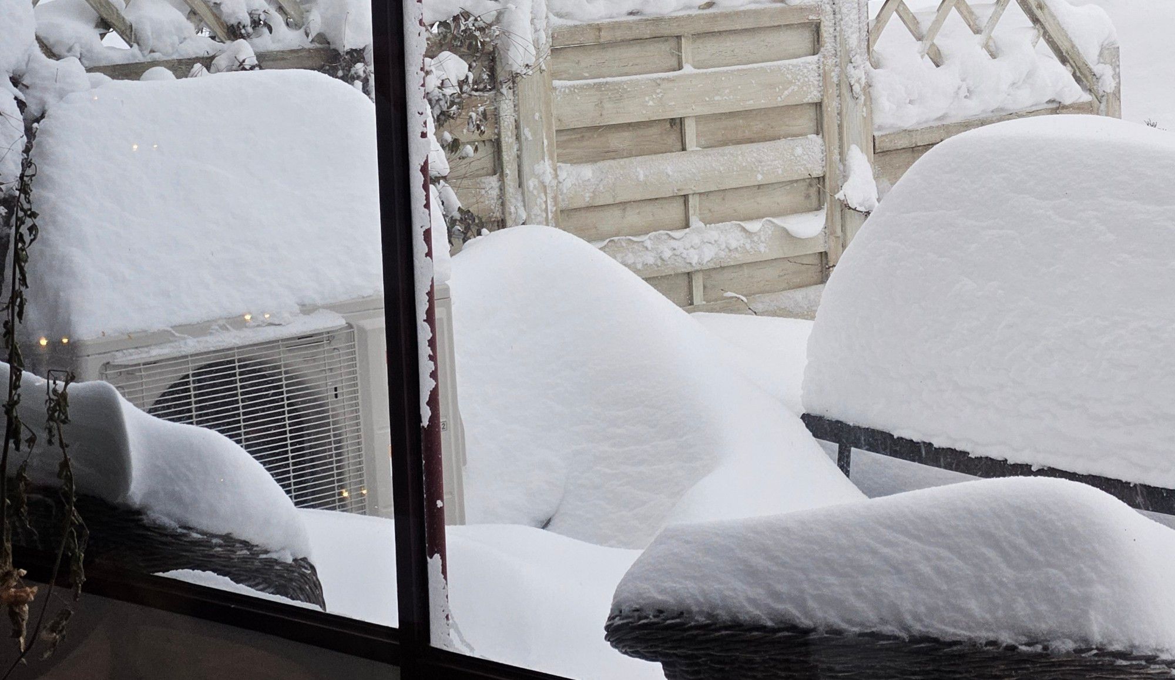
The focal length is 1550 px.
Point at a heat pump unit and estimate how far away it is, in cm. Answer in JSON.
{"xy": [268, 394], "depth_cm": 289.9}
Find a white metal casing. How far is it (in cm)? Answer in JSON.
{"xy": [286, 341], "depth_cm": 288.9}
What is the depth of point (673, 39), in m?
2.552
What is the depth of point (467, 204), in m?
2.690
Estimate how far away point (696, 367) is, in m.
2.629
